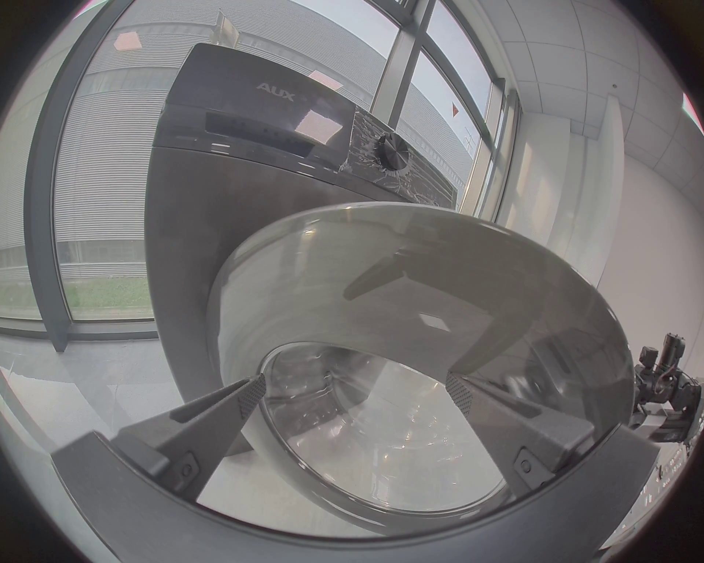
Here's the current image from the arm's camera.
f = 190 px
<question>Camera-to-point (349, 158) range? Tell me briefly.</question>
<answer>22.3 cm from the camera.</answer>
<question>Pick the nearer of point (459, 174) and point (356, 180). Tell me briefly.</question>
<answer>It looks like point (356, 180) is nearer.</answer>
<question>What's the z-distance of point (329, 187) from the camera? Tell me briefly.</question>
<answer>Depth: 23.4 cm.</answer>
<question>Can you tell me which is farther away, point (509, 223) or point (323, 163)? Tell me briefly.</question>
<answer>Point (509, 223).</answer>
<question>Estimate the real-world distance between point (323, 163) and point (459, 174). Tell me briefly.</question>
<answer>They're about 184.3 cm apart.</answer>
